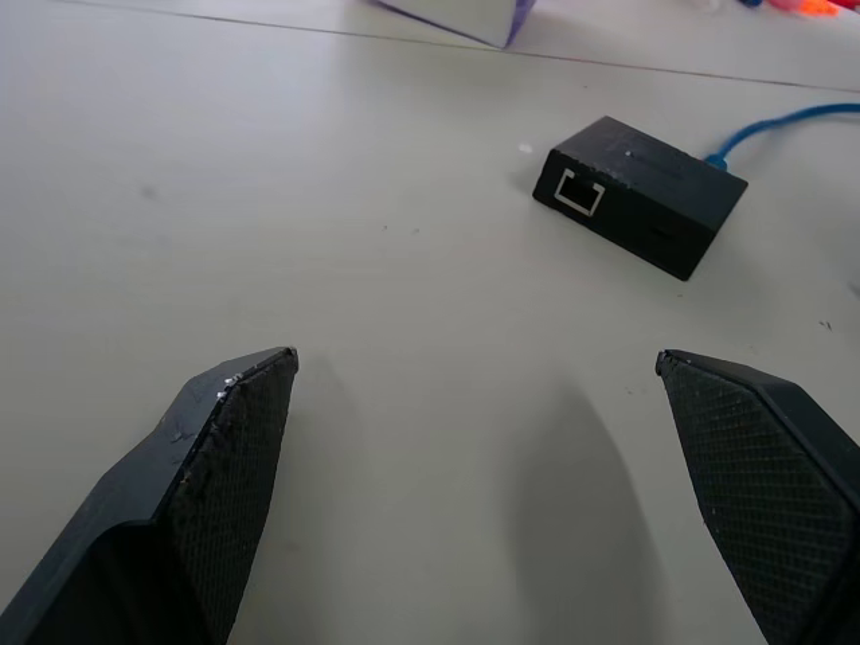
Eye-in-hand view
Q: Determine whether the small black box at (655, 200) is narrower than 20 mm.
(A) Yes
(B) No
A: B
Q: camera to the small black box at (655, 200) distance pls
(A) 78 mm
(B) 156 mm
(C) 39 mm
A: B
